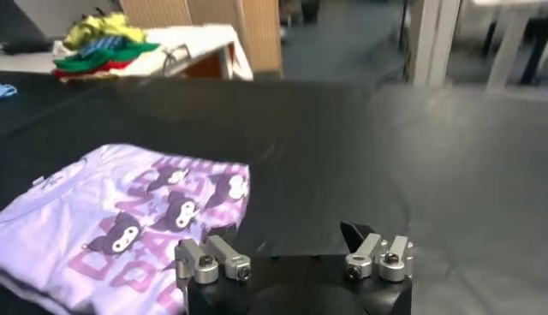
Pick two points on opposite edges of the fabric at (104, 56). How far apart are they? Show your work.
Physical size ≈ 29.9 cm
Opposite edges: (59, 68), (154, 43)
Size in the image = √((154 − 59)² + (68 − 43)²) = 98 px
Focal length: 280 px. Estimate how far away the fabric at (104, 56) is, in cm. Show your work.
Distance from the camera = focal length × physical size / size in the image = 280 × 29.9 / 98 = 85.4 cm
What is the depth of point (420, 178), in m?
0.326
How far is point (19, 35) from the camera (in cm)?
122.8
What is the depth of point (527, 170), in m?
0.313
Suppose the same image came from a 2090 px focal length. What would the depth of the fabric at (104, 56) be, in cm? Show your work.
Distance from the camera = focal length × physical size / size in the image = 2090 × 29.9 / 98 = 637.7 cm
